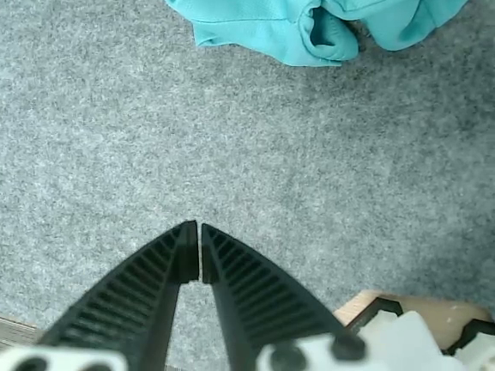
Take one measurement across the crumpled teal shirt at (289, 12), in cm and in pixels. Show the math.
Actual span ~ 14.1 cm
Opposite edges: (178, 12), (457, 12)
Span in the image = 457 - 178 = 279 px
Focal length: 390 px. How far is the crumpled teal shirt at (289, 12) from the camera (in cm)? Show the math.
Depth = focal length * actual span / span in the image = 390 * 14.1 / 279 = 19.7 cm
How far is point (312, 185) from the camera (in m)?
0.23
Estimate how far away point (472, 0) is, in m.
0.20
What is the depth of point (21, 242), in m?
0.29
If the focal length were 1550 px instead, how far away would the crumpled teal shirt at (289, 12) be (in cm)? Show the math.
Depth = focal length * actual span / span in the image = 1550 * 14.1 / 279 = 78.3 cm
